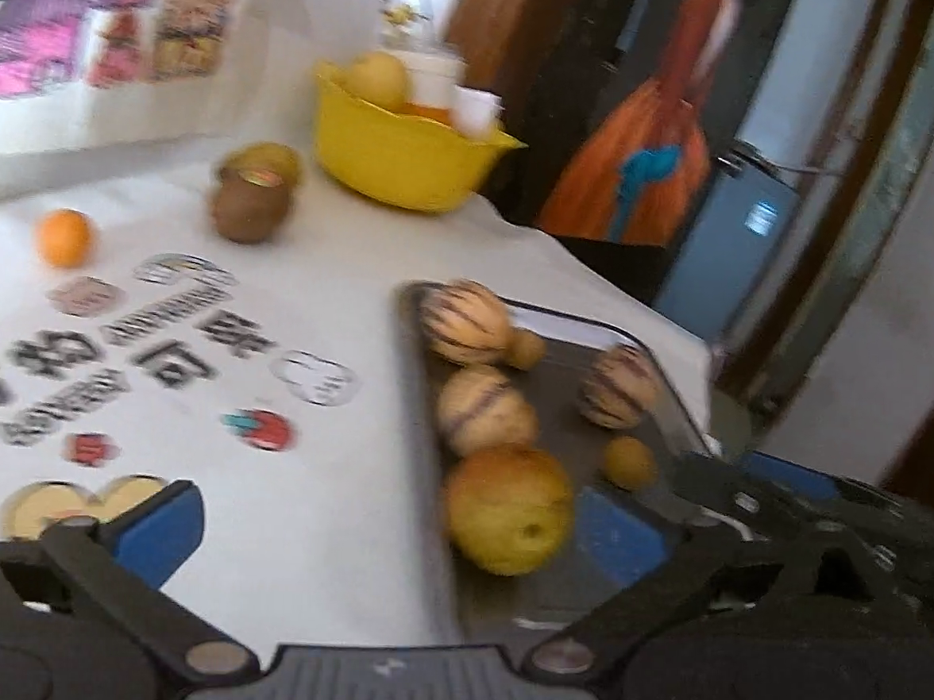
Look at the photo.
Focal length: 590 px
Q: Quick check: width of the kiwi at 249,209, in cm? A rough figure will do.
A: 5 cm.
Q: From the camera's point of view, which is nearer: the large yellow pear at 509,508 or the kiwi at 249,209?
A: The large yellow pear.
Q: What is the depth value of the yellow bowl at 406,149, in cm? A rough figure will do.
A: 49 cm.
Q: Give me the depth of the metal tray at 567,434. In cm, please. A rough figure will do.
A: 33 cm.
